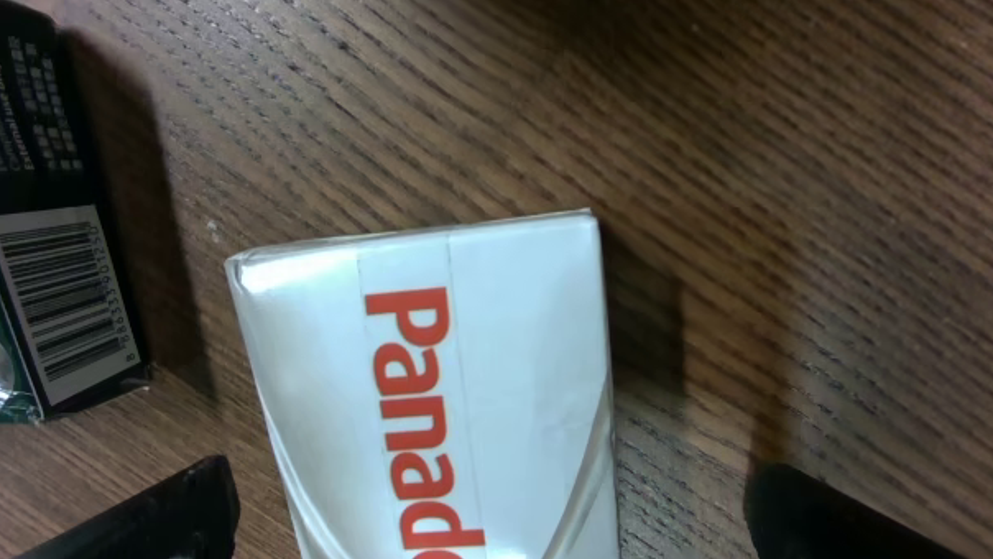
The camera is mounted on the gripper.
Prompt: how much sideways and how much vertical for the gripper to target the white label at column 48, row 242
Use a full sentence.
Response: The end effector points straight at the white label at column 48, row 242 after shifting 0.074 meters left and 0.043 meters up.

